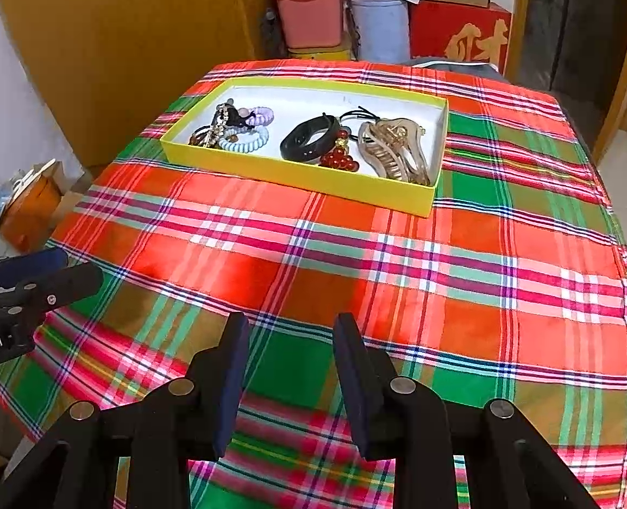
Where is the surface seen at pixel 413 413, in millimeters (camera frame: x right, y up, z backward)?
(24, -38, -71)

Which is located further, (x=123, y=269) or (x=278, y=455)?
(x=123, y=269)

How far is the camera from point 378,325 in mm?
213

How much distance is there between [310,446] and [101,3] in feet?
3.364

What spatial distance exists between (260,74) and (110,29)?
605 millimetres

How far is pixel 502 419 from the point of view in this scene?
66 millimetres

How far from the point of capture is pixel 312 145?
0.279 meters

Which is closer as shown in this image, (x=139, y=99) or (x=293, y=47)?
(x=139, y=99)

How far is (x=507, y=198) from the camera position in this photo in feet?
0.871

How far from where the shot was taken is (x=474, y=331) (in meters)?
0.202

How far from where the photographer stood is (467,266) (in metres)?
0.231

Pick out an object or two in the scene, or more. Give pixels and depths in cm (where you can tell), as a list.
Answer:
- lilac spiral hair tie [261,114]
- pink plastic bin [308,13]: 81.6 cm
- pale blue spiral hair tie [245,142]
- plaid tablecloth [400,266]: 23.7 cm
- black band [310,136]
- red box [459,32]: 90.8 cm

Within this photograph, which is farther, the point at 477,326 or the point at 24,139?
the point at 24,139

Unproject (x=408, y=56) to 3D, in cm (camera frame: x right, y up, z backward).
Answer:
(34.5, 68.3, -98.8)

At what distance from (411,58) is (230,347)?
121.9cm

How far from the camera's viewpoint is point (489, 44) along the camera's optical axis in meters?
0.925

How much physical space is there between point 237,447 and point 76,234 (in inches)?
10.77

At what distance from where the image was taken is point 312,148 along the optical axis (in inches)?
11.04
